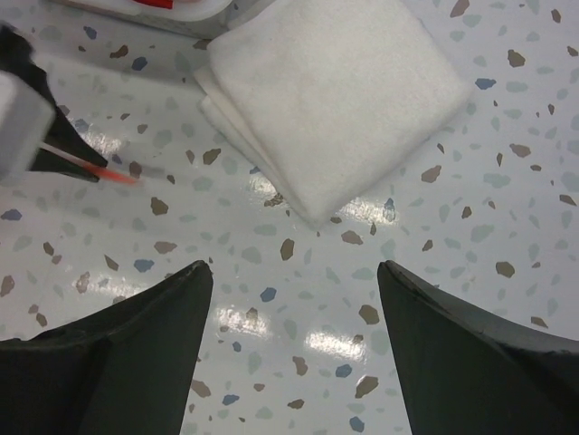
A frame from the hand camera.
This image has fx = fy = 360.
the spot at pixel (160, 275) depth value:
13.2 in.
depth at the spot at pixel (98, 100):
13.3 in.
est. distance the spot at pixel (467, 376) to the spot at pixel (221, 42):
12.3 in.
